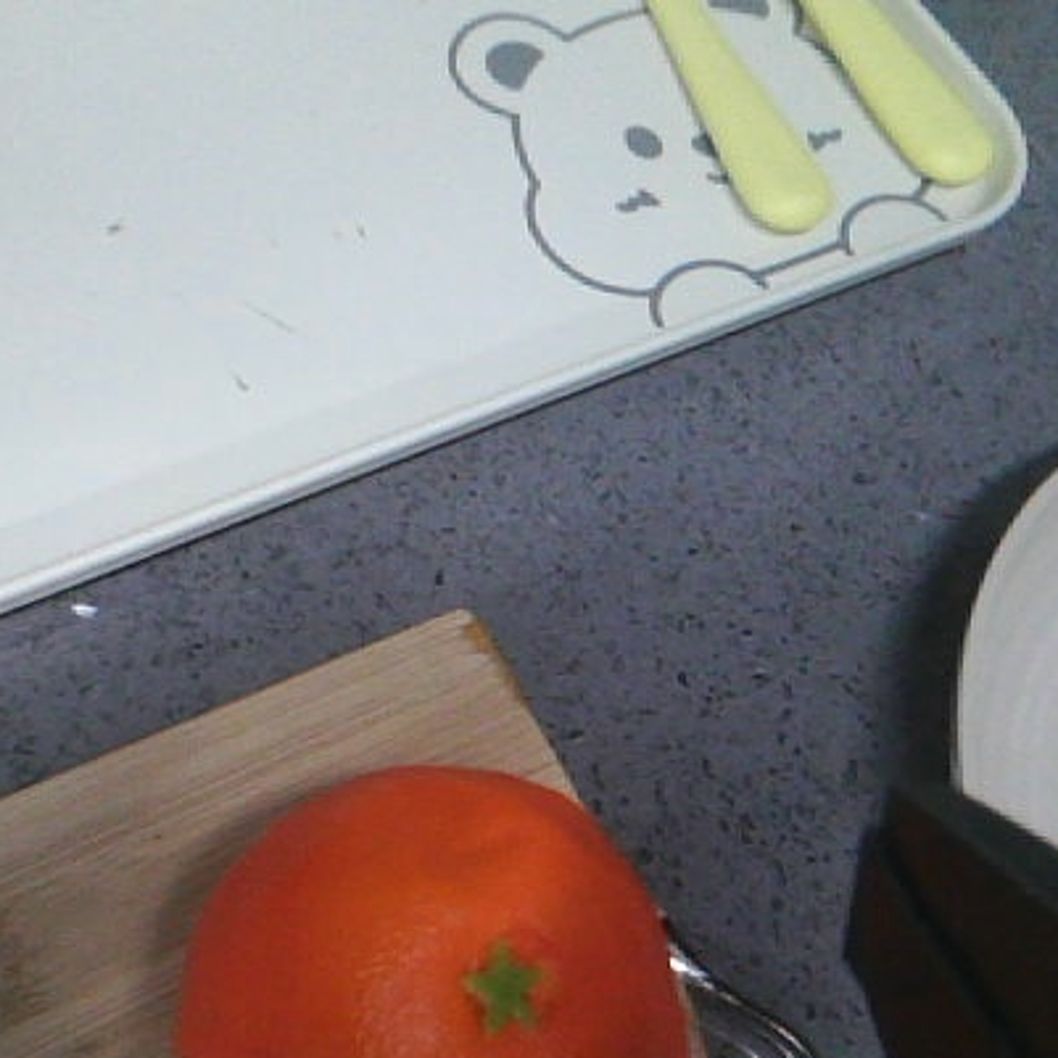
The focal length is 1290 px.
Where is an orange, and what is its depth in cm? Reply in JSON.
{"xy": [434, 1035], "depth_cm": 15.6}
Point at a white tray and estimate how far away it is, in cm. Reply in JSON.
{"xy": [11, 296], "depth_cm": 27.4}
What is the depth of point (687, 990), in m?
0.227
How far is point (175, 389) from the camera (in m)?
0.269
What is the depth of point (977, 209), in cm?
31.9
